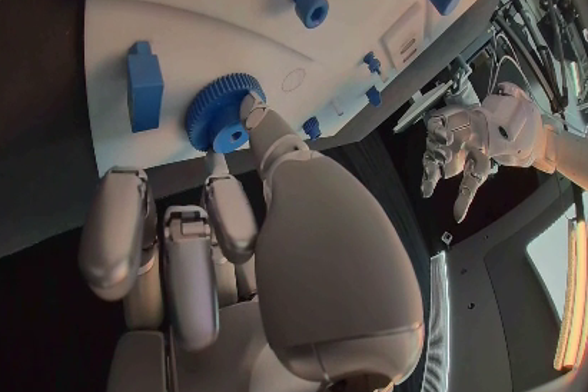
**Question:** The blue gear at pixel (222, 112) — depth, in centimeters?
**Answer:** About 11.7 cm from the camera.

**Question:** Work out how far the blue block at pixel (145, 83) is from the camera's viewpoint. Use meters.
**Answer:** It's roughly 0.057 m from the lens.

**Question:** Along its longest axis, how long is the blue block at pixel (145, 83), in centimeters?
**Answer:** Probably 3.0 cm.

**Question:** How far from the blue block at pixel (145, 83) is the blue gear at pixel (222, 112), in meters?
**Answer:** Approximately 0.062 m.

